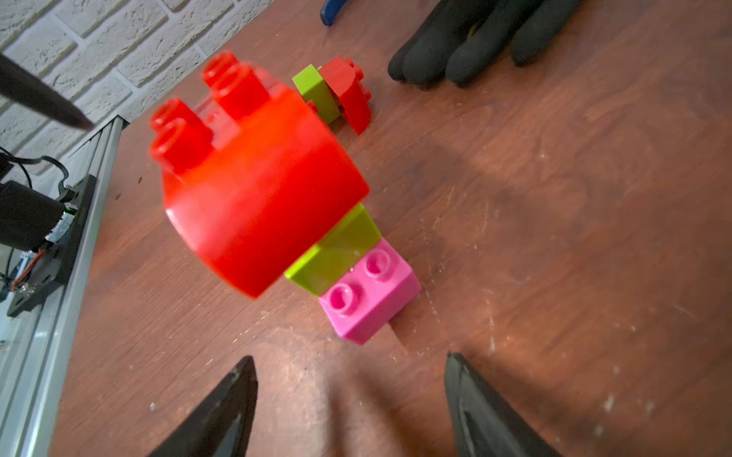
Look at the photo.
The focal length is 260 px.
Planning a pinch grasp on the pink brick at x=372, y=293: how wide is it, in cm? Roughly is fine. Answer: My estimate is 3 cm.
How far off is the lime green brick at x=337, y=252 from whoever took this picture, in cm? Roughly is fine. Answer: 8 cm.
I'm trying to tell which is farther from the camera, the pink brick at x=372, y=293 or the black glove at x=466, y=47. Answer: The black glove is more distant.
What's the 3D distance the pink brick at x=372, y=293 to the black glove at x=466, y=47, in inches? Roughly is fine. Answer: Around 6 in, point to point.
